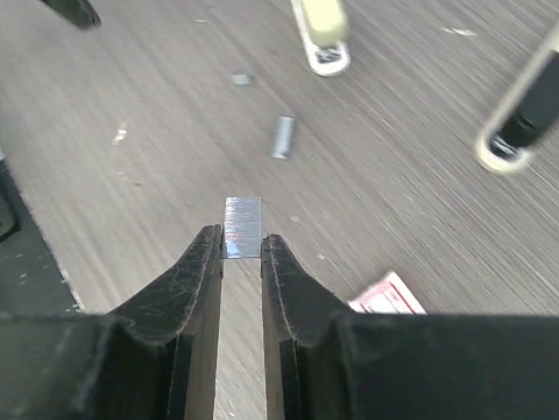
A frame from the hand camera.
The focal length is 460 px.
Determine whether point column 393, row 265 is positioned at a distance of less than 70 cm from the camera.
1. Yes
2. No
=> 1.
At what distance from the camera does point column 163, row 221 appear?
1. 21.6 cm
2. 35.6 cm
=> 2.
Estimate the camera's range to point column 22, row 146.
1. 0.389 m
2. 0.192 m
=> 1.
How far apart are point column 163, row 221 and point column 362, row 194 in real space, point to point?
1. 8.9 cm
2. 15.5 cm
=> 2.
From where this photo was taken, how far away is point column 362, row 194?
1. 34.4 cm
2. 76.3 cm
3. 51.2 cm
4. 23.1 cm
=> 1.
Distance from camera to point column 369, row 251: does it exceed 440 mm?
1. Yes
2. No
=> 2.
